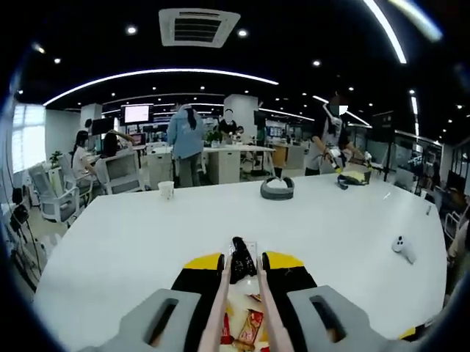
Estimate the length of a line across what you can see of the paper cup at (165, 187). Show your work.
True span ≈ 8.0 cm
Edges: (165, 181), (167, 200)
Apparent span = √((167 - 165)² + (200 - 181)²) = 19 px
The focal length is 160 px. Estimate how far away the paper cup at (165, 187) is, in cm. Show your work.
Depth = focal length × true span / apparent span = 160 × 8.0 / 19 = 67.4 cm
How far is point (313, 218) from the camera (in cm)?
54.9
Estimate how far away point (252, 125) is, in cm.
516.5
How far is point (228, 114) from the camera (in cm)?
397.2
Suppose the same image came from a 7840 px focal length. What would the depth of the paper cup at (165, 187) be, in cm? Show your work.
Depth = focal length × true span / apparent span = 7840 × 8.0 / 19 = 3301.1 cm
